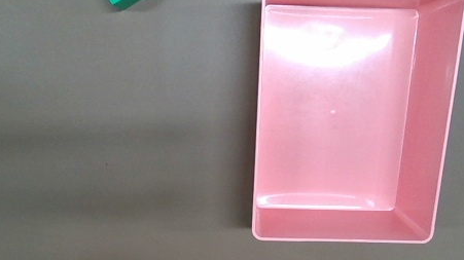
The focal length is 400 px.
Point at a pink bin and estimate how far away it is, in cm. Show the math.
Position in the image: (359, 58)
Edge pixels: (258, 108), (449, 117)
Size in pixels = √((449 − 258)² + (117 − 108)²) = 191 px
Physical size ≈ 25.2 cm
Distance = focal length × physical size / size in pixels = 400 × 25.2 / 191 = 52.8 cm
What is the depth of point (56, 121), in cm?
59.0
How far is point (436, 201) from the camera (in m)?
0.521
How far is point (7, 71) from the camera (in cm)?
57.3
